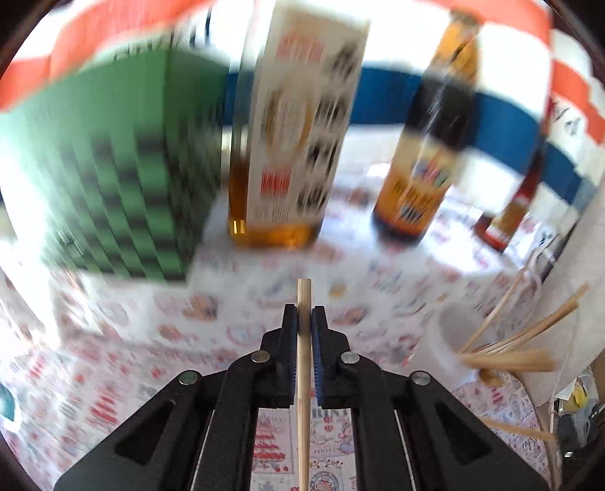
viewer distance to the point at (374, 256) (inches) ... 7
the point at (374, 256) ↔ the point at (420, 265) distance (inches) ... 2
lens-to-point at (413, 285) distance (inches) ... 8
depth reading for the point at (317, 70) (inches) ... 4
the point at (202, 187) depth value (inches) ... 6
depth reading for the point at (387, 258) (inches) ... 7
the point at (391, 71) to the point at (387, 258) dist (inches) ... 7
